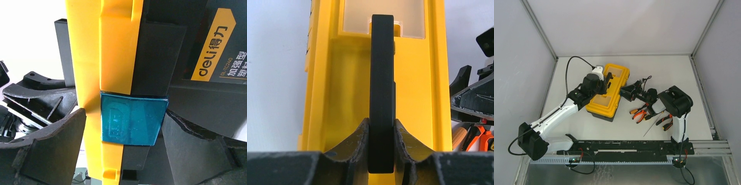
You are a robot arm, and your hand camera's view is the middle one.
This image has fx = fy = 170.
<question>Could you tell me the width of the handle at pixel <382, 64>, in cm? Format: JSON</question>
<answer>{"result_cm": 1.9}</answer>
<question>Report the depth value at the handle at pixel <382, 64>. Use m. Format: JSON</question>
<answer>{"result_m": 0.131}</answer>
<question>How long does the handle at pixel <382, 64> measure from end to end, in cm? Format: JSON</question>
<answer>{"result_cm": 12.5}</answer>
